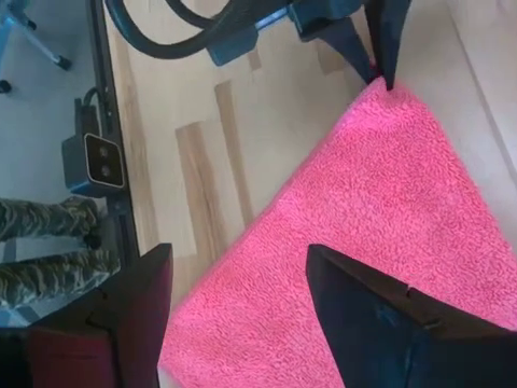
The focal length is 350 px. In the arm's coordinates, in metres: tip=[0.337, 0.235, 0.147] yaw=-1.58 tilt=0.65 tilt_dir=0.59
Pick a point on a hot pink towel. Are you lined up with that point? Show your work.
Hot pink towel: pixel (379, 198)
Spot straight below the gripper: (306, 254)
Error right in the picture ~ 0.051 m
Error up in the picture ~ 0.037 m
Picture right, in the arm's axes = (cos(yaw), sin(yaw)) = (cos(-1.58), sin(-1.58)) = (-0.009, -1.000)
Picture up, in the arm's axes = (-sin(yaw), cos(yaw)) = (1.000, -0.009)
Move = error right * picture right + error up * picture up = 0.051 * (-0.009, -1.000) + 0.037 * (1.000, -0.009) = (0.037, -0.051) m
Goal = tip + move = (0.337, 0.235) + (0.037, -0.051) = (0.374, 0.184) m
Distance to move = sqrt(0.037**2 + (-0.051)**2) = 0.063 m
Lined up (within 0.02 m)? 0.063 >= 0.02, so no
